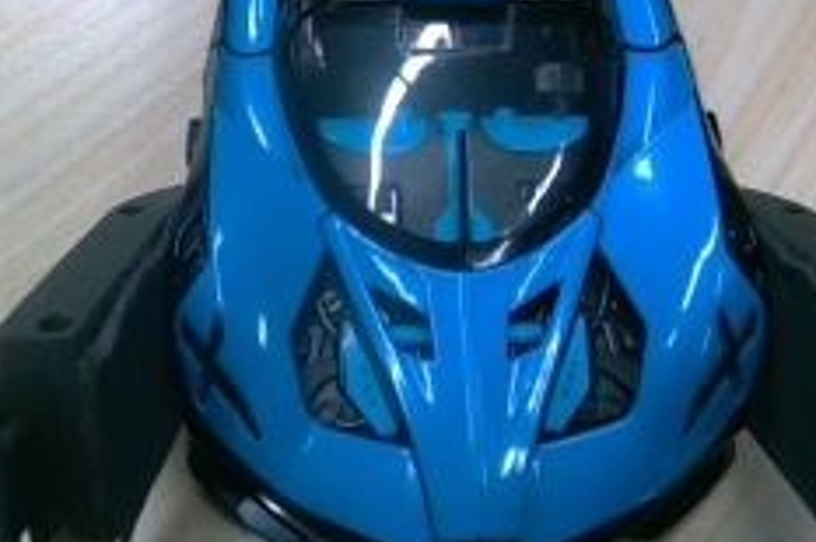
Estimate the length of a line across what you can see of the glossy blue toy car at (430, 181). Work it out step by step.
Real span ≈ 5.9 cm
Endpoints: (190, 181), (733, 181)
Span in the image = 733 - 190 = 543 px
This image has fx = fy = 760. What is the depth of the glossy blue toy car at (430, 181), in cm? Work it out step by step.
Depth = focal length · real span / span in the image = 760 · 5.9 / 543 = 8.3 cm
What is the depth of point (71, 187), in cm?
11.9
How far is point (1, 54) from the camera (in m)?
0.13
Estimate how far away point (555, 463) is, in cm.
7.2
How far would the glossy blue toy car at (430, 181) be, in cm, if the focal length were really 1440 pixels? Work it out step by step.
Depth = focal length · real span / span in the image = 1440 · 5.9 / 543 = 15.6 cm
